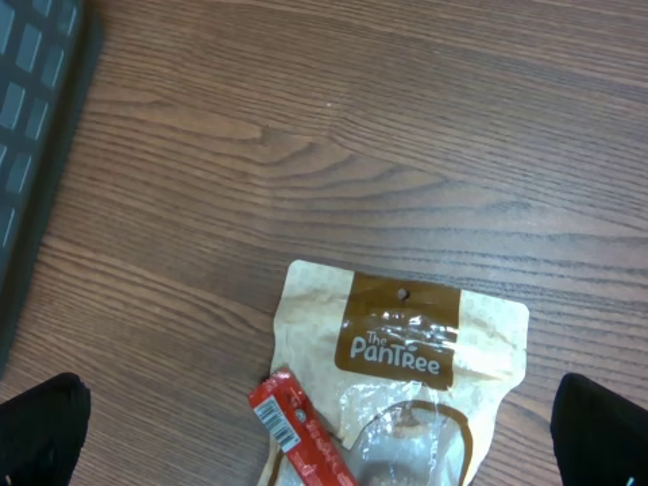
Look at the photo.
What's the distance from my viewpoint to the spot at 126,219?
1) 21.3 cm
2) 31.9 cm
2) 31.9 cm
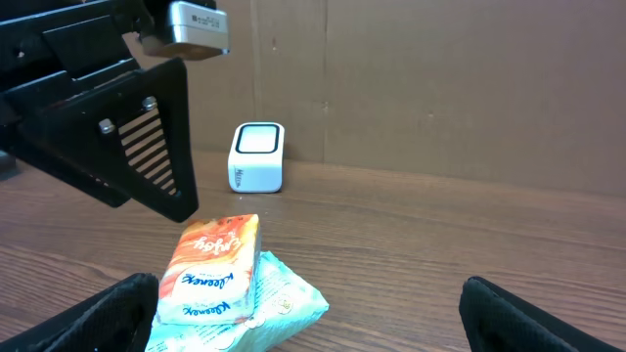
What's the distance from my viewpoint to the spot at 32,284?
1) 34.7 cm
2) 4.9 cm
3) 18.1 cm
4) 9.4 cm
1) 34.7 cm
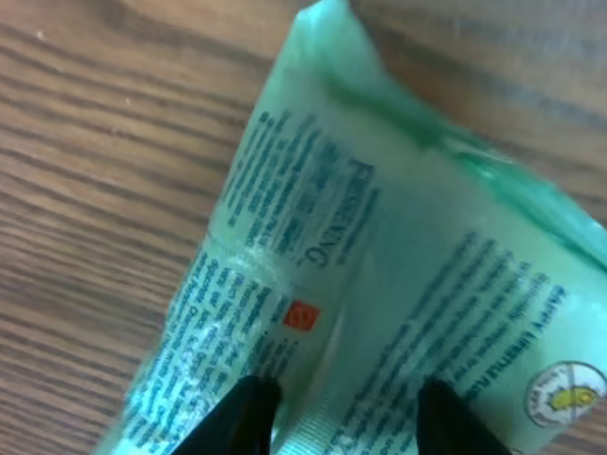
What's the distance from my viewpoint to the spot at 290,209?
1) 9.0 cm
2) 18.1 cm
1) 9.0 cm
